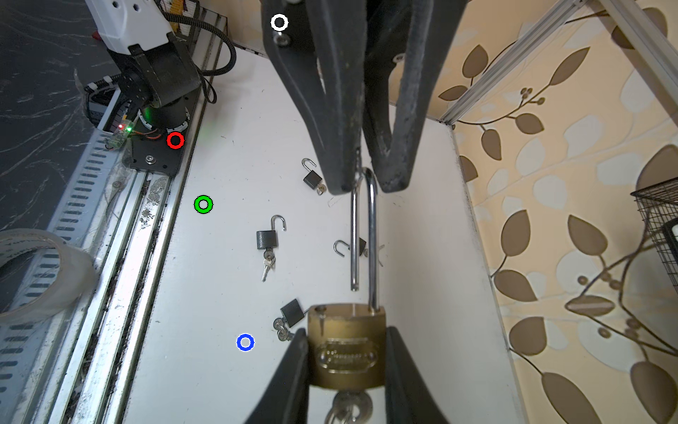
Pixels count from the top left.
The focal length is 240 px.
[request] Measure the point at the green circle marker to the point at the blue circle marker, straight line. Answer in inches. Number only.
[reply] 8.6
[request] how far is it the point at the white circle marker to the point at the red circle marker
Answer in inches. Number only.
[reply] 16.1
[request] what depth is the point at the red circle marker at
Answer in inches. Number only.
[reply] 16.0
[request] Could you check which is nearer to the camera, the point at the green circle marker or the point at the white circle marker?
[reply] point at the white circle marker
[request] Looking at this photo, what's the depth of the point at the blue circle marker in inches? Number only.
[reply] 13.8
